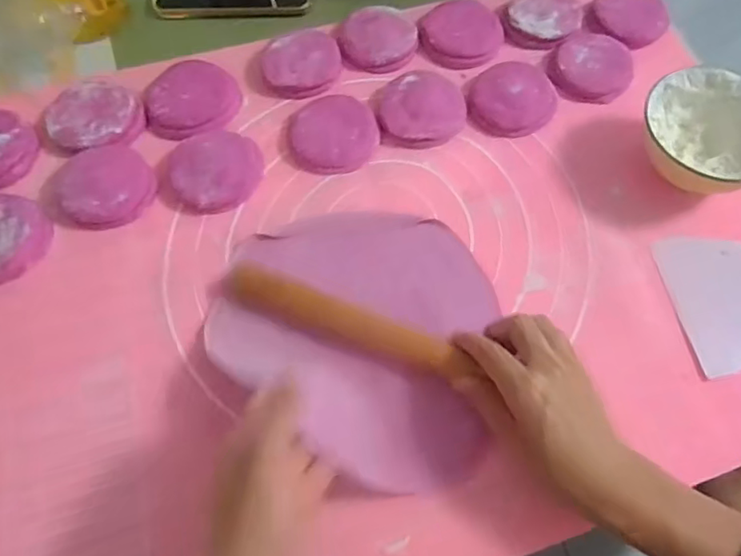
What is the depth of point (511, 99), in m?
0.536
